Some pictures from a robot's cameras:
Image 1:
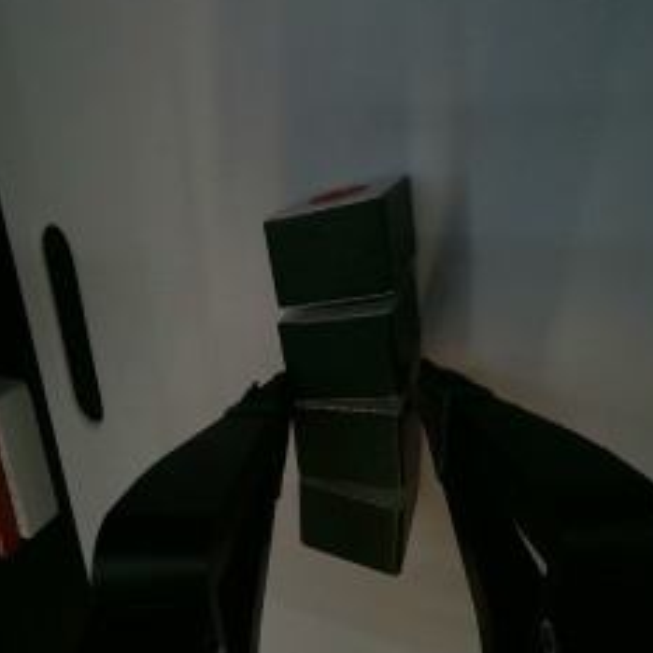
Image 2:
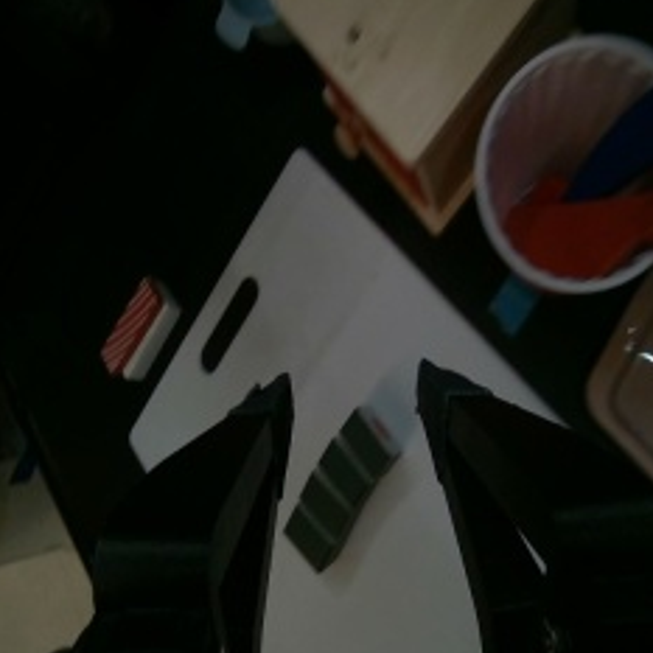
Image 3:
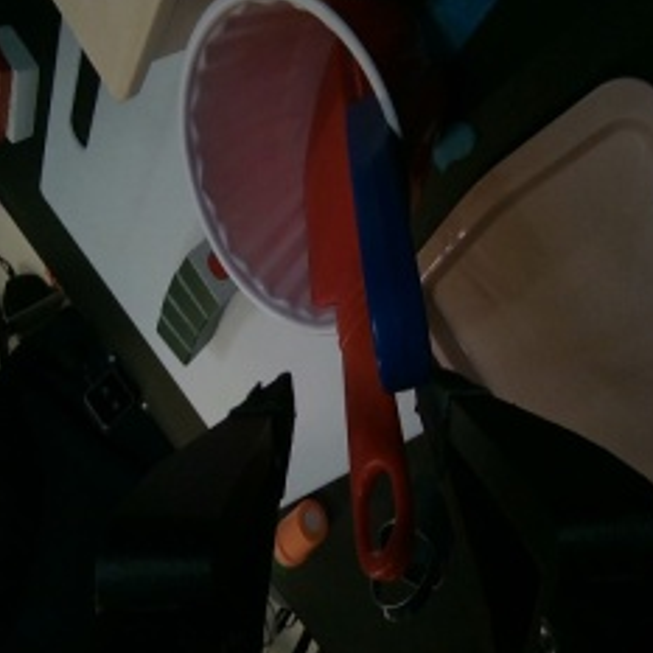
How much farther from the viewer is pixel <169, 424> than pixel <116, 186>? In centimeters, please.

14.0 centimeters

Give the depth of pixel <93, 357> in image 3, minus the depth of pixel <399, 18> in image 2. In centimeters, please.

29.5 centimeters

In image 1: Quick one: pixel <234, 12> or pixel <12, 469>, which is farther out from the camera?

pixel <12, 469>

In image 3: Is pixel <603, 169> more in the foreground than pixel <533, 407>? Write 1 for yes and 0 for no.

1

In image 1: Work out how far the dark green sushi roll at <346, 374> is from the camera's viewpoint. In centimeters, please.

12.7 centimeters

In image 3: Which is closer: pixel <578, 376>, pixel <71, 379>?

pixel <578, 376>

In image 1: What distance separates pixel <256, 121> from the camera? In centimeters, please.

15.1 centimeters

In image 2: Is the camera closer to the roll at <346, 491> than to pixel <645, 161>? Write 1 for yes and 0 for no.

0

